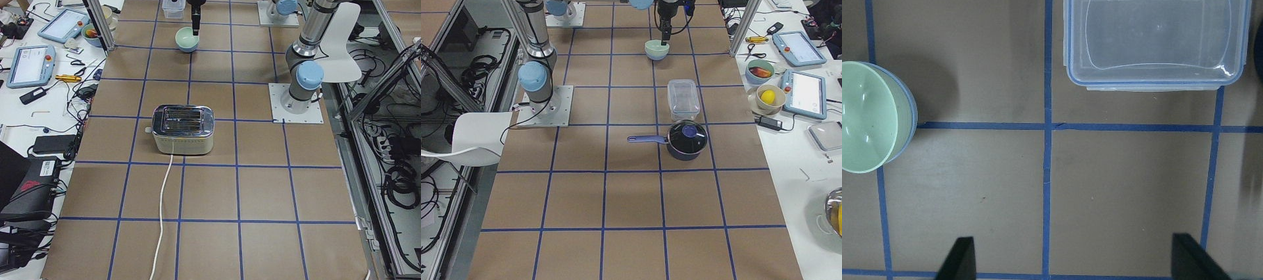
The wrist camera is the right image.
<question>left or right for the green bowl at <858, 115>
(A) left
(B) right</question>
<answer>A</answer>
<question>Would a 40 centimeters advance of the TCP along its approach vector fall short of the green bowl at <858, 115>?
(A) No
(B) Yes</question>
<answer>A</answer>
